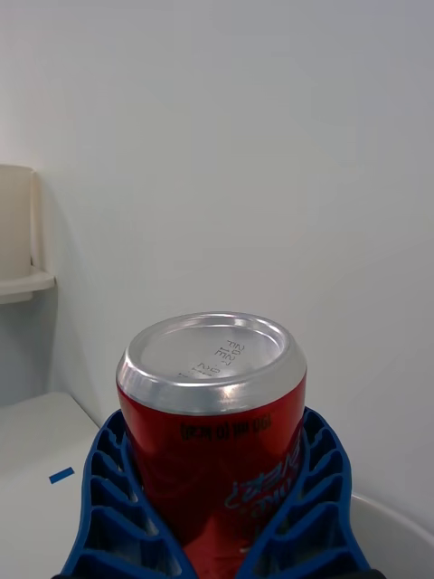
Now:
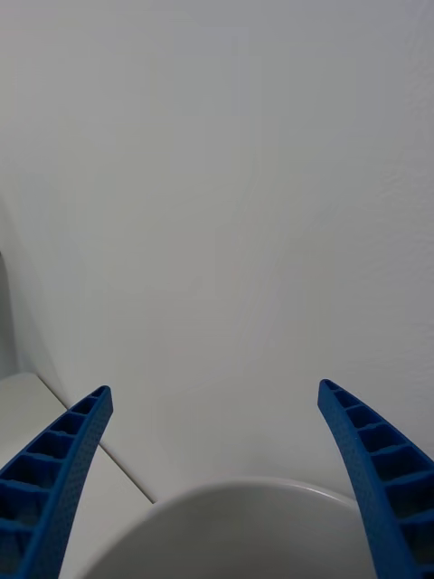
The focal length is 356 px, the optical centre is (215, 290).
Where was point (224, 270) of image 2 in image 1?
[287, 315]
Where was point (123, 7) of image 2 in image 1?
[226, 121]
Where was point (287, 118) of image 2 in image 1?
[350, 216]
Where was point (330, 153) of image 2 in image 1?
[380, 243]
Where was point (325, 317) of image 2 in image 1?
[369, 356]
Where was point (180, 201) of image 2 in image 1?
[255, 260]
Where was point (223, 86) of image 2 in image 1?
[302, 187]
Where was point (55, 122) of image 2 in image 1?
[145, 185]
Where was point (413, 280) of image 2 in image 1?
out of view
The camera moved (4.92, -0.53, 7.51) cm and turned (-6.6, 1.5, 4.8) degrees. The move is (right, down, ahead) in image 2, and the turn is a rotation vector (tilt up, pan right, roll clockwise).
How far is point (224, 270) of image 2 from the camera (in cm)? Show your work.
Match in image 1: (287, 315)
Lens distortion: small
Corrected for the turn = (287, 315) rotated by (6.6, -1.5, -4.8) degrees = (277, 268)
Disparity in x = 277 - 224 = 53 px
Pixels from centre = 277 - 215 = 62 px
Depth = (focal length * move right - pixels from centre * move ahead) / disparity = (356 * 4.92 - 62 * 7.51) / 53 = (1751.52 - 465.62) / 53 = 1285.9 / 53 = 24.3 cm
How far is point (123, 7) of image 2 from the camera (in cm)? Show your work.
Match in image 1: (226, 121)
Lens distortion: small
Corrected for the turn = (226, 121) rotated by (6.6, -1.5, -4.8) degrees = (200, 68)
Disparity in x = 200 - 123 = 77 px
Pixels from centre = 200 - 215 = -15 px
Depth = (focal length * move right - pixels from centre * move ahead) / disparity = (356 * 4.92 - (-15) * 7.51) / 77 = (1751.52 - (-112.65)) / 77 = 1864.17 / 77 = 24.2 cm
